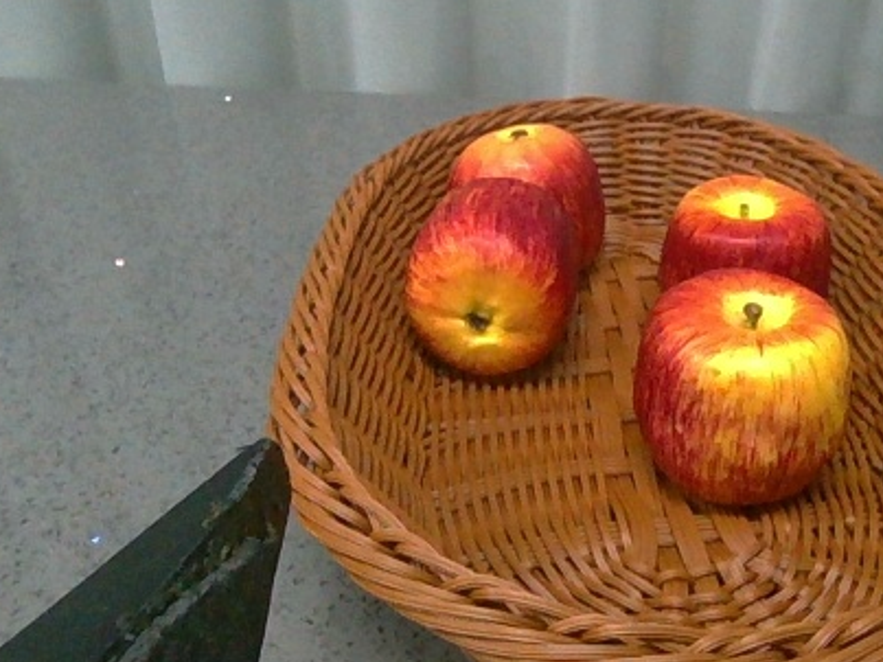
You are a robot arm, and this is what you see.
Prompt: How far into the scene is the apple at (741, 386), counting from the camera?
[A] 0.028 m [B] 0.121 m [C] 0.058 m [D] 0.252 m
Response: D

Prompt: how wide the apple at (741, 386) is?
[A] 0.024 m [B] 0.109 m [C] 0.066 m [D] 0.040 m
Response: C

